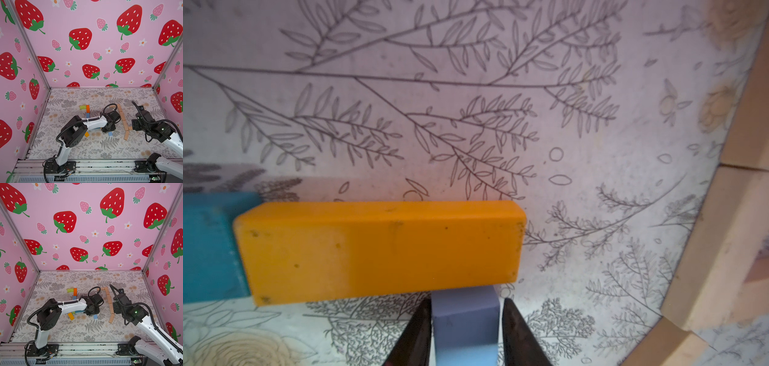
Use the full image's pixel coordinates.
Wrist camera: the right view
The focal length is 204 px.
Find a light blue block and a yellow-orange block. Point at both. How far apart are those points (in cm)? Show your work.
Light blue block: pixel (465, 329), depth ≈ 8.1 cm
Yellow-orange block: pixel (380, 249), depth ≈ 6.7 cm
Offset across the image ≈ 4.4 cm
Depth offset = 8.1 - 6.7 = 1.4 cm
Distance = √(offset across the image² + depth offset²) = √(4.4² + 1.4²) = 4.6 cm
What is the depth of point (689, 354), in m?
0.121
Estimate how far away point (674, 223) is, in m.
0.107
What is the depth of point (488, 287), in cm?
9.0
